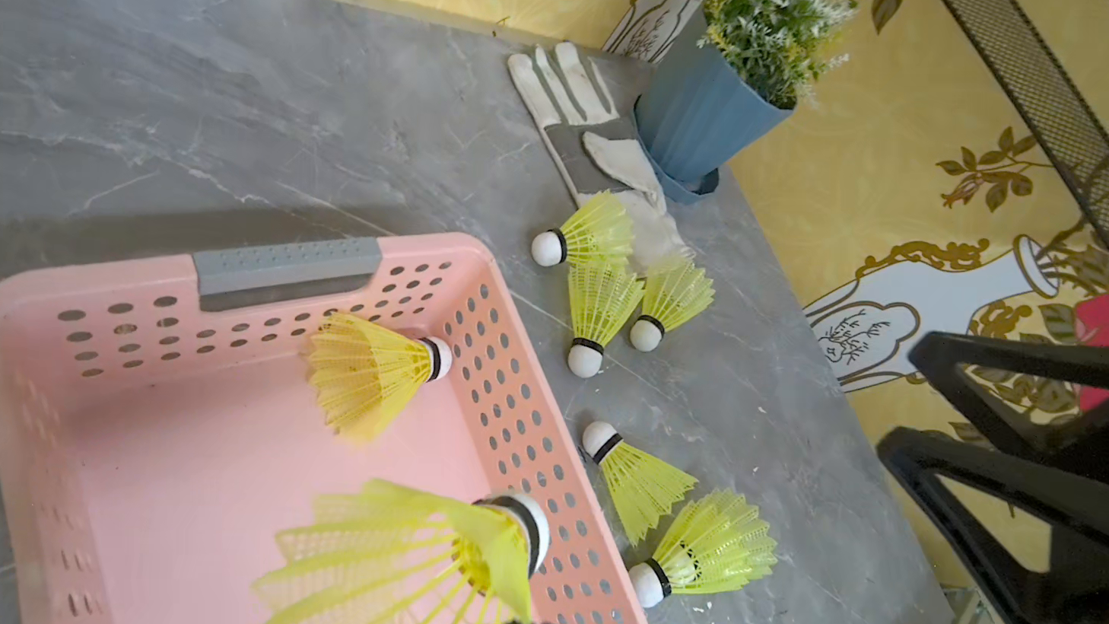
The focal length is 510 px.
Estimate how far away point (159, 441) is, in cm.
24.3
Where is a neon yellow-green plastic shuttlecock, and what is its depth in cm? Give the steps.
Pixel: (374, 367)
Edge pixels: (356, 440), (387, 329)
Apparent size = sqrt((387 - 356)**2 + (440 - 329)**2) = 115 px
True size ~ 6.1 cm
Depth = focal length * true size / apparent size = 510 * 6.1 / 115 = 27.1 cm
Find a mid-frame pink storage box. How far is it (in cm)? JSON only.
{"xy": [166, 443], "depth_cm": 24.4}
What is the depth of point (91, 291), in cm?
18.3
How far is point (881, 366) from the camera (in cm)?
64.7
